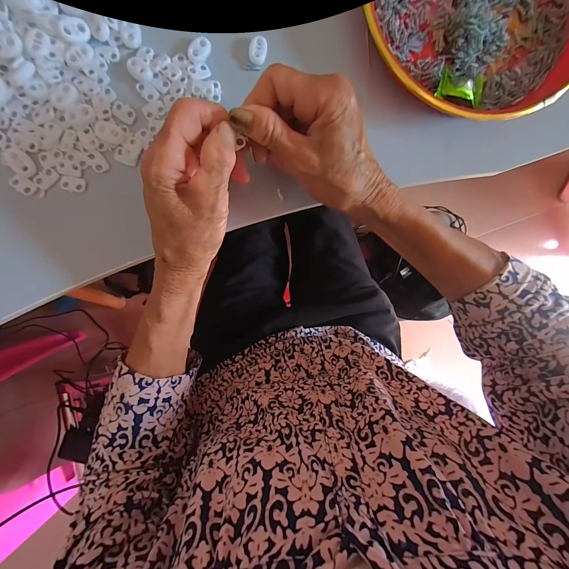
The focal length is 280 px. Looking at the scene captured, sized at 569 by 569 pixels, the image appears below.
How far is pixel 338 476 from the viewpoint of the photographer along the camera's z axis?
17.8 cm

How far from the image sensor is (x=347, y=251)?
0.483 metres

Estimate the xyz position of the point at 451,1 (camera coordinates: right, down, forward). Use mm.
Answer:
(152, -258, 253)

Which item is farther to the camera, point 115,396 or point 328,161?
point 115,396

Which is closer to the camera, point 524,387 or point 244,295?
point 524,387

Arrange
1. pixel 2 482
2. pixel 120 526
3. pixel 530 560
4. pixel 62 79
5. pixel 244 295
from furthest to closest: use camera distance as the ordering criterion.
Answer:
pixel 2 482 → pixel 244 295 → pixel 62 79 → pixel 120 526 → pixel 530 560

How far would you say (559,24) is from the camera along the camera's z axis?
25.9cm

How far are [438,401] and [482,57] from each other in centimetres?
32.4

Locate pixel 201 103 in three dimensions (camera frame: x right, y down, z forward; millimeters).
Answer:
(-53, -116, 177)

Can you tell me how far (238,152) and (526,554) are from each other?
28.0cm

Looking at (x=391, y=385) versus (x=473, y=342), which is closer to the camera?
(x=473, y=342)

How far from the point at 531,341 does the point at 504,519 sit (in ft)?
0.437

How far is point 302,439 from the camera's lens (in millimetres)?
210

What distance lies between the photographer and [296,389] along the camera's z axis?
0.296m

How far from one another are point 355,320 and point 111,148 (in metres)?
0.353

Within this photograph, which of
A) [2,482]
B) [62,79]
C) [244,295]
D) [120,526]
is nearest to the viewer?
[120,526]

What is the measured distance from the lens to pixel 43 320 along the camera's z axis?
78.0 cm

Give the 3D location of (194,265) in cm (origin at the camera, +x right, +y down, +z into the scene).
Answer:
(-6.5, -1.4, 20.1)

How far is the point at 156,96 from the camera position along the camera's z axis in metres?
0.234

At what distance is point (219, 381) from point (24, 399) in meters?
1.108

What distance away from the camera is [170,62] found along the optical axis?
232 mm

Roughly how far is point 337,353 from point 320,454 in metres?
0.162

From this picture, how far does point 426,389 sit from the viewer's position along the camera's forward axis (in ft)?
0.940
